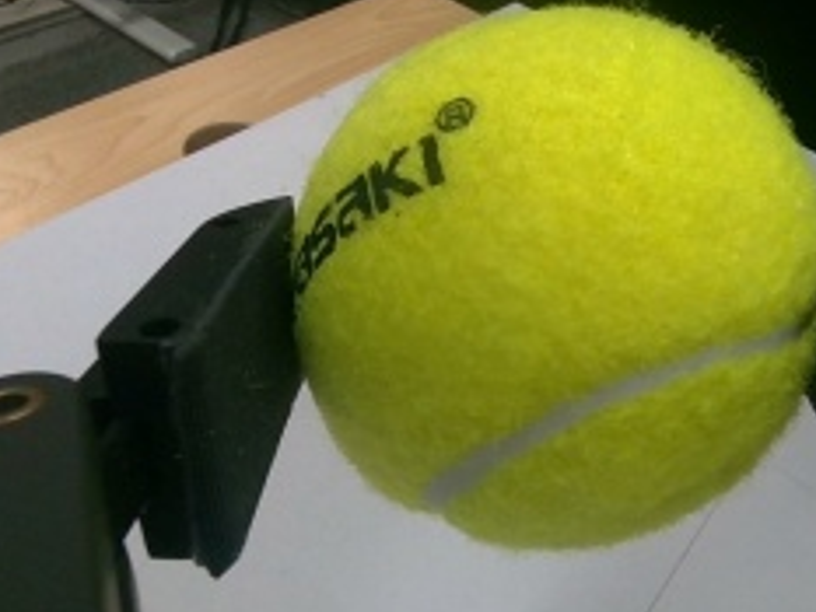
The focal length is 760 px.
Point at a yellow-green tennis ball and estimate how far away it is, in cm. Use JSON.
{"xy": [565, 232], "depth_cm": 6.3}
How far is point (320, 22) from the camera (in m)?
0.549
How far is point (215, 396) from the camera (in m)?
0.075
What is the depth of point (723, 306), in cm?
6.5
